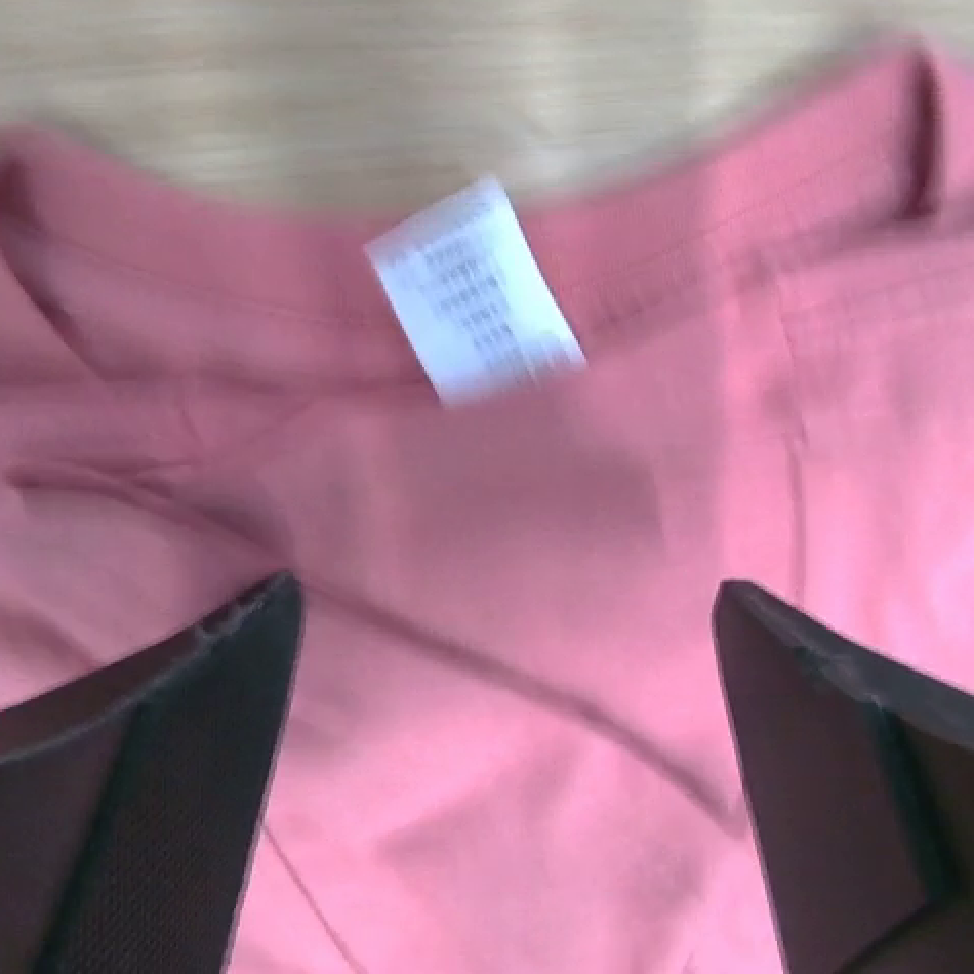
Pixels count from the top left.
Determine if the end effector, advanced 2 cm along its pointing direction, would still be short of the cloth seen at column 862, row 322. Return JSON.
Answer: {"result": true}
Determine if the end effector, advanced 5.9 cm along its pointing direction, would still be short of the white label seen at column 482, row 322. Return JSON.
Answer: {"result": false}
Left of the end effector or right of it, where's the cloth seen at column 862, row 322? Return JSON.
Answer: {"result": "right"}
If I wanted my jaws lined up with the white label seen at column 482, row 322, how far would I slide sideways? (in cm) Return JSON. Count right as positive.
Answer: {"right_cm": -0.5}
